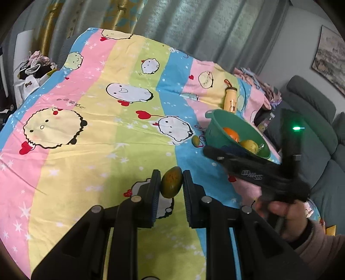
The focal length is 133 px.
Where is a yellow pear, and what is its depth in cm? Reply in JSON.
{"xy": [249, 145], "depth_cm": 34.5}
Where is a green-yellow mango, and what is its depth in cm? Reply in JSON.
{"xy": [171, 182], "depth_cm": 10.7}
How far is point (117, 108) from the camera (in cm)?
31.8
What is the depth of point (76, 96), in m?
0.279
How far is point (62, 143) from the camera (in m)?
0.174
